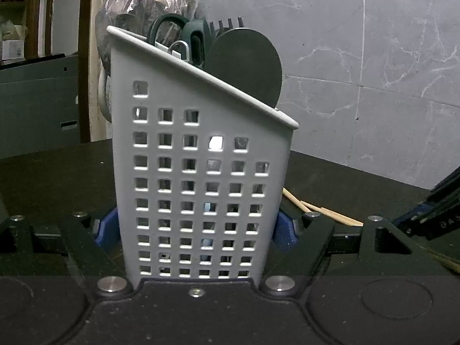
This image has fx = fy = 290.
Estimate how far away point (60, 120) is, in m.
1.081
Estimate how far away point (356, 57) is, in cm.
42.2
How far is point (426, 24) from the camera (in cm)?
32.1
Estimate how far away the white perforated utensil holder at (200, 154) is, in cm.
10.9
